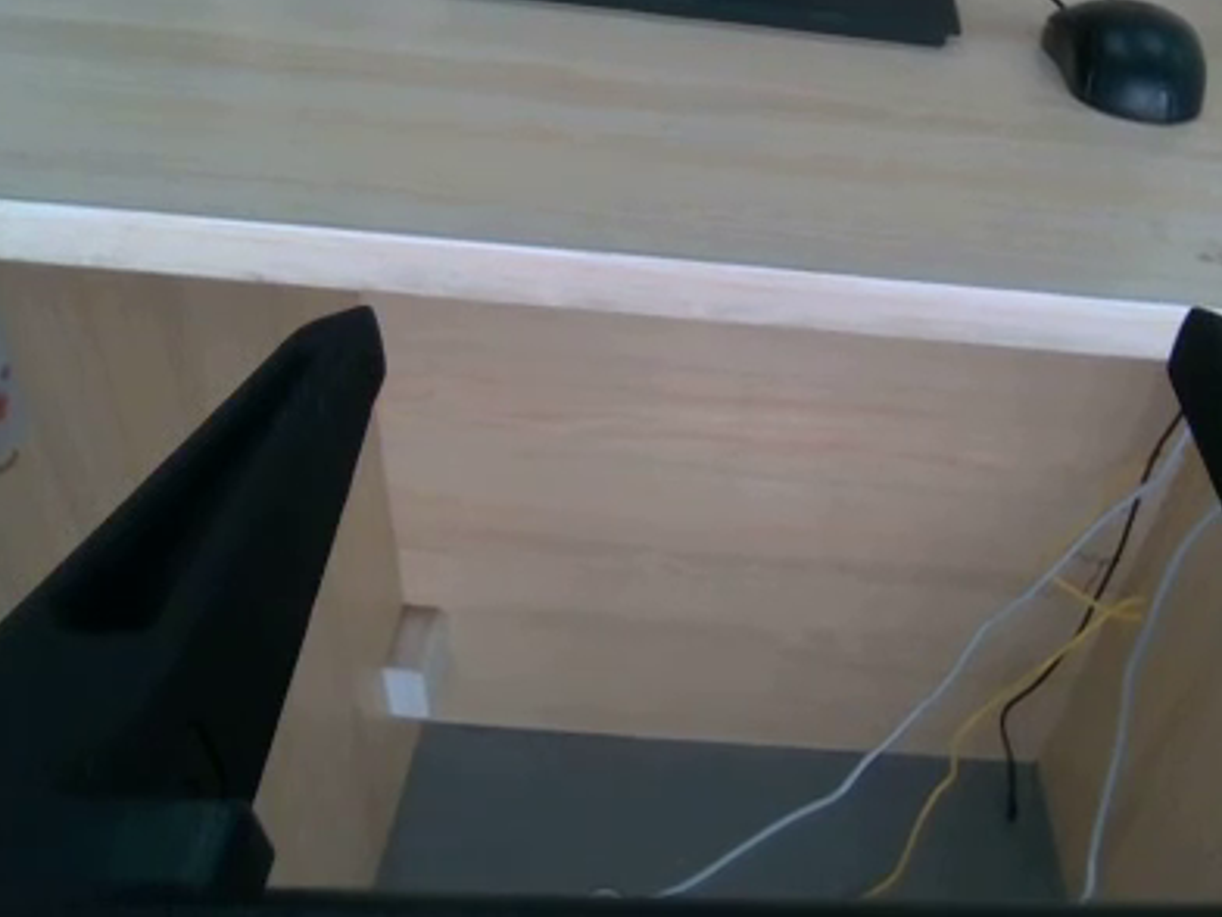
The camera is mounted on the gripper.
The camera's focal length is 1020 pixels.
Is a left pan the correct fix for the mouse being off-centre?
no
To slide the mouse away from the centre of the photo, which side of it should I push, left or right?
left
